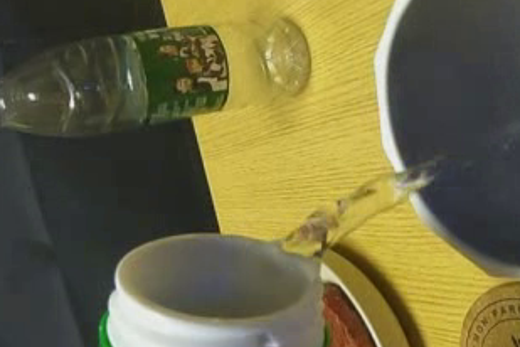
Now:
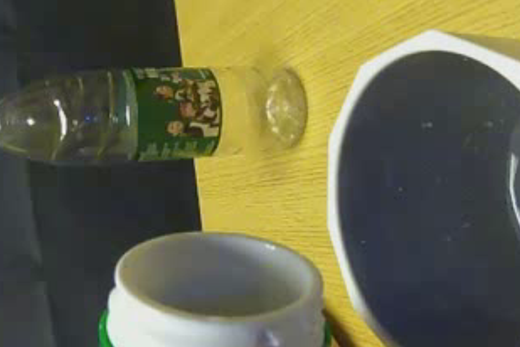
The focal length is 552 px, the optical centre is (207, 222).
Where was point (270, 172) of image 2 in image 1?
[278, 122]
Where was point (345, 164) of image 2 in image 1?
[394, 80]
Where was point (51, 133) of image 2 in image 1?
[57, 106]
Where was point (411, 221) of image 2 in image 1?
[466, 135]
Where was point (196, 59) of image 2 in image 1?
[186, 20]
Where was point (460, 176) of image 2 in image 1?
[501, 89]
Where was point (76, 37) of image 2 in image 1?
[55, 19]
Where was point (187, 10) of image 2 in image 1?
out of view
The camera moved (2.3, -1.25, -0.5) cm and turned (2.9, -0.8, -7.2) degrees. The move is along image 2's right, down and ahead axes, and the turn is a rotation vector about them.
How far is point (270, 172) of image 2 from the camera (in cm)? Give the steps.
Same point in image 1: (278, 122)
Lens distortion: too large to triangulate
Estimated depth ≈ 46.2 cm
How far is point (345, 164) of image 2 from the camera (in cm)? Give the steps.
Same point in image 1: (394, 80)
Lens distortion: too large to triangulate
Estimated depth ≈ 15.7 cm
